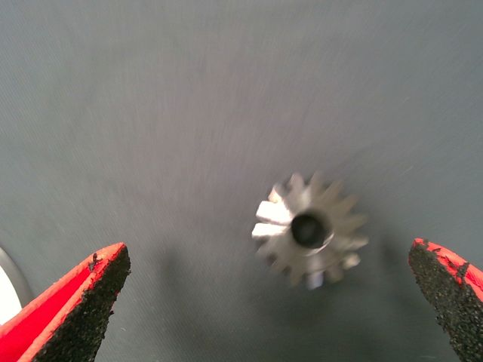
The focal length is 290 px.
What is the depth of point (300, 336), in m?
0.133
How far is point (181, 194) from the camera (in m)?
0.139
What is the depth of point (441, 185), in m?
0.123
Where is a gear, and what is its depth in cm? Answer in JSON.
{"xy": [322, 243], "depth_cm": 10.7}
